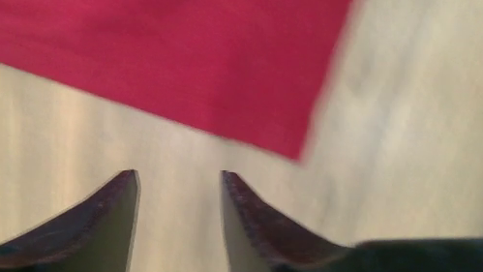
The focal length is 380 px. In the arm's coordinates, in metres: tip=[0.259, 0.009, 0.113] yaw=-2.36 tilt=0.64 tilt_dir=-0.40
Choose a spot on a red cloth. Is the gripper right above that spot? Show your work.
Red cloth: pixel (192, 11)
Where the gripper would land: (228, 116)
Gap right in the image ≈ -0.023 m
Gap up in the image ≈ 0.065 m
Image right, in the arm's axes = (cos(yaw), sin(yaw)) = (cos(-2.36), sin(-2.36)) = (-0.710, -0.704)
Image up, in the arm's axes = (-sin(yaw), cos(yaw)) = (0.704, -0.710)
Move = gap right × image right + gap up × image up = -0.023 × (-0.710, -0.704) + 0.065 × (0.704, -0.710) = (0.062, -0.030) m
Target = tip + move = (0.259, 0.009) + (0.062, -0.030) = (0.321, -0.021) m
Distance to move = √(0.062² + (-0.030)²) = 0.069 m
Lined up (within 0.02 m)? 0.069 ≥ 0.02, so no
